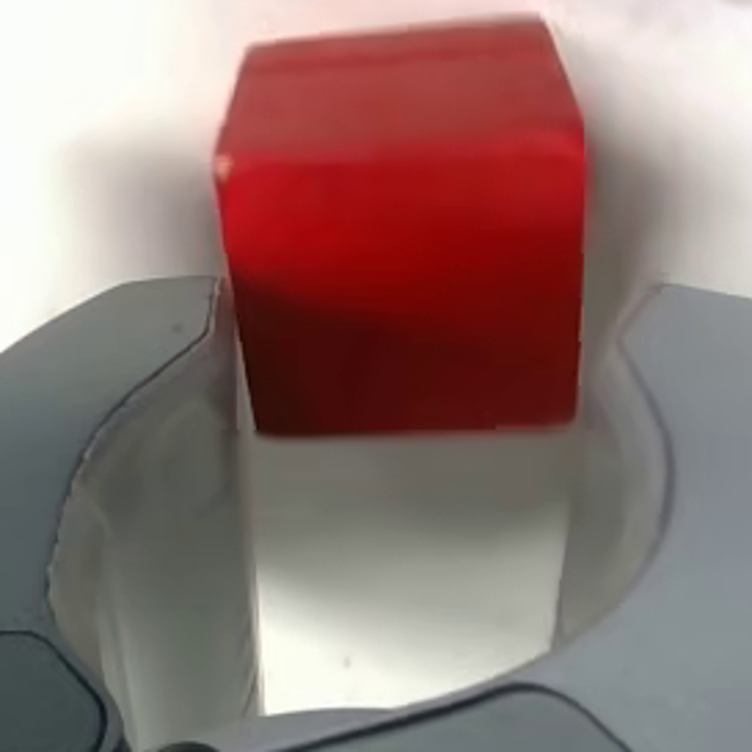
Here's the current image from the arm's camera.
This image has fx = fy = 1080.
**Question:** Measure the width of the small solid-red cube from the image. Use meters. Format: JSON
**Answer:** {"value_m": 0.039}

